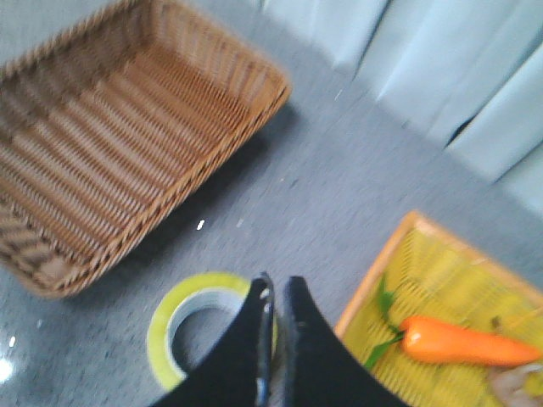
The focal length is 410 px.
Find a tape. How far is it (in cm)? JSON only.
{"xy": [219, 290], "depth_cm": 38.8}
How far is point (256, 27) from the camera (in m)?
0.617
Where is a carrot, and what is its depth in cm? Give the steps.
Pixel: (433, 341)
Opposite edges: (403, 333), (521, 364)
Size in pixels = sqrt((521 - 403)**2 + (364 - 333)**2) = 122 px
True size ~ 11.6 cm
Distance = focal length * true size / size in pixels = 410 * 11.6 / 122 = 39.0 cm
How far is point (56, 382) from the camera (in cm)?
36.0
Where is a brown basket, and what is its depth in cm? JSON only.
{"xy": [123, 112], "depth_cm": 49.5}
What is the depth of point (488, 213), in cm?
52.2
